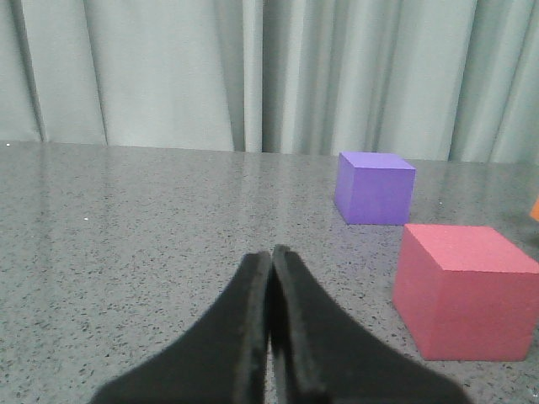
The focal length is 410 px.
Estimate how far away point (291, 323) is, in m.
0.080
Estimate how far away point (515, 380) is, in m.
0.226
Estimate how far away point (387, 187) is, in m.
0.402
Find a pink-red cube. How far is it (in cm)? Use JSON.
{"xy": [466, 289], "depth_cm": 22.3}
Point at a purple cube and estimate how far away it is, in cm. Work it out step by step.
Position in the image: (375, 181)
Endpoints: (336, 187), (412, 190)
Size in the image = sqrt((412 - 336)^2 + (190 - 187)^2) = 76 px
True size ≈ 7.9 cm
Depth = focal length * true size / size in the image = 410 * 7.9 / 76 = 42.6 cm
